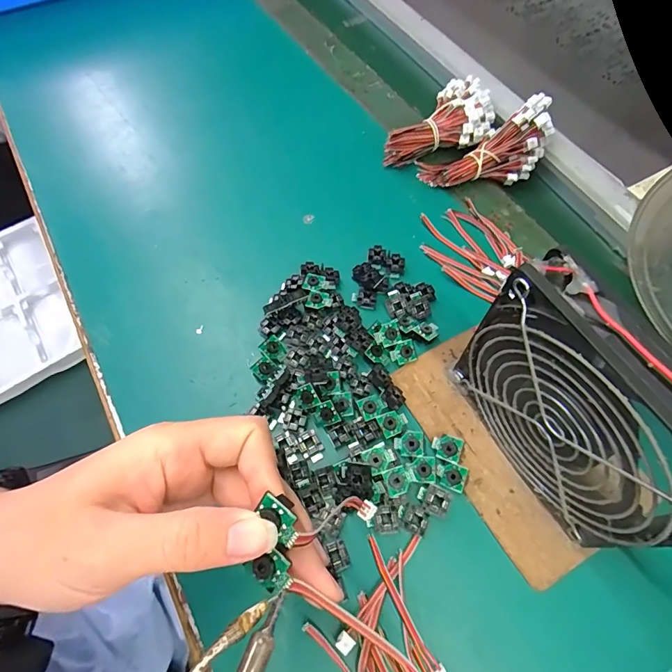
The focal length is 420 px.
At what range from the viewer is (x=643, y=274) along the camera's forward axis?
279 mm

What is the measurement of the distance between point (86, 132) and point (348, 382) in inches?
14.31

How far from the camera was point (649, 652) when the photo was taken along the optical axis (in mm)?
213

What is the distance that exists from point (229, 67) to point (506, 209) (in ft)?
1.050

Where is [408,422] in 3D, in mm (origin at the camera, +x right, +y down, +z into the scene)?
(45, 54, 259)

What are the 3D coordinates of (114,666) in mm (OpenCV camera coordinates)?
(-154, 229, 290)

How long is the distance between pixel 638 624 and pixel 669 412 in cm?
14.9

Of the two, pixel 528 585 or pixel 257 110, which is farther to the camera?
pixel 257 110

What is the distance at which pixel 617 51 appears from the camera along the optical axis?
45.5 cm

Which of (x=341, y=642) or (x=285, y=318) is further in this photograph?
(x=285, y=318)

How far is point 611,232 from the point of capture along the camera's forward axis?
342 mm

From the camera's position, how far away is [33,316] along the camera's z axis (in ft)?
2.019

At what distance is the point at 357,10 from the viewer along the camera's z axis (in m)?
0.505

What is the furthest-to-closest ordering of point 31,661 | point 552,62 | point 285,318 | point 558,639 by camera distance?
point 552,62 → point 285,318 → point 558,639 → point 31,661

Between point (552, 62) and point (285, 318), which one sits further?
point (552, 62)

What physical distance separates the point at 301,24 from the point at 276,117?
0.622 ft

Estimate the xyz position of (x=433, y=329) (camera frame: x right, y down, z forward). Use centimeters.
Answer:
(6.7, -0.5, 28.8)

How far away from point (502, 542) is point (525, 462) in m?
0.046

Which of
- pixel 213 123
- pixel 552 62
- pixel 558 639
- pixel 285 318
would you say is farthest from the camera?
pixel 552 62

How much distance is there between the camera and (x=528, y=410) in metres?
0.211

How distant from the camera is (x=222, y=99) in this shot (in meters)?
0.413

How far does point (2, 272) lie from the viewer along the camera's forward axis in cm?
65.5

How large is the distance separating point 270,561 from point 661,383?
15.1 cm
